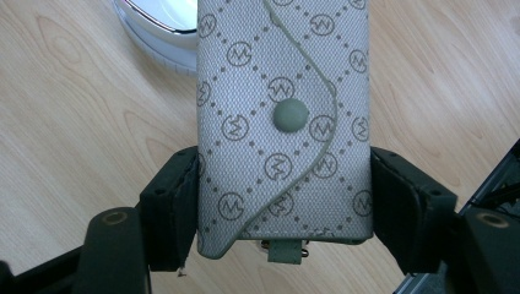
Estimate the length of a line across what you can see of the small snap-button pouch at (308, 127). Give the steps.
True size ≈ 5.3 cm
Endpoints: (199, 129), (368, 126)
Size in the image = √((368 − 199)² + (129 − 126)²) = 169 px
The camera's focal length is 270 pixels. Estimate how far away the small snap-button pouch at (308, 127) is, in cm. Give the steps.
Distance = focal length × true size / size in the image = 270 × 5.3 / 169 = 8.5 cm
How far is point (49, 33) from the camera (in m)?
0.210
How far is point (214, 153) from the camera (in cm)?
8.0
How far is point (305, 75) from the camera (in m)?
0.080
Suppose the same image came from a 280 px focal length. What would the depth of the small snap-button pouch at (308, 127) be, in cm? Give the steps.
Distance = focal length × true size / size in the image = 280 × 5.3 / 169 = 8.8 cm
